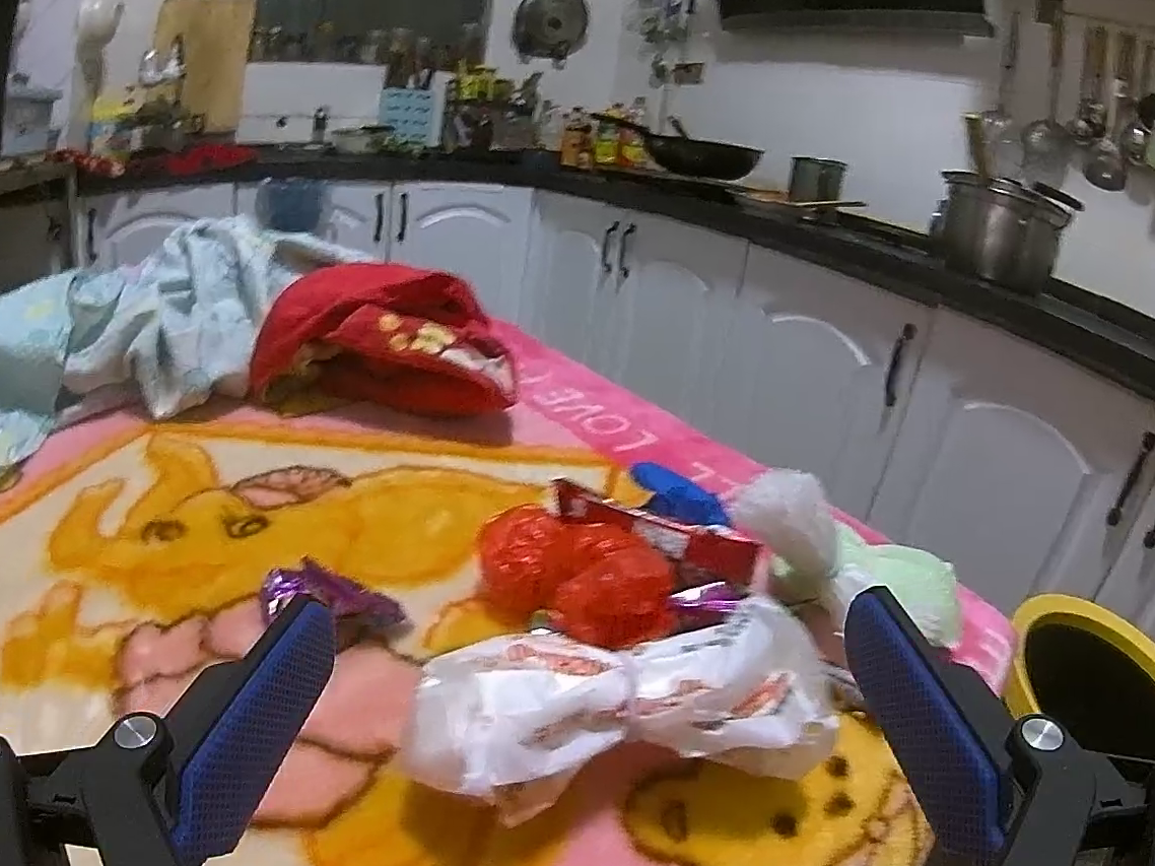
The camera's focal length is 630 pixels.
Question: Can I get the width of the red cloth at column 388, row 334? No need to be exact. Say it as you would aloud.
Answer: Twelve centimetres.

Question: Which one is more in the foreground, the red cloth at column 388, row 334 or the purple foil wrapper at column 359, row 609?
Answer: The purple foil wrapper.

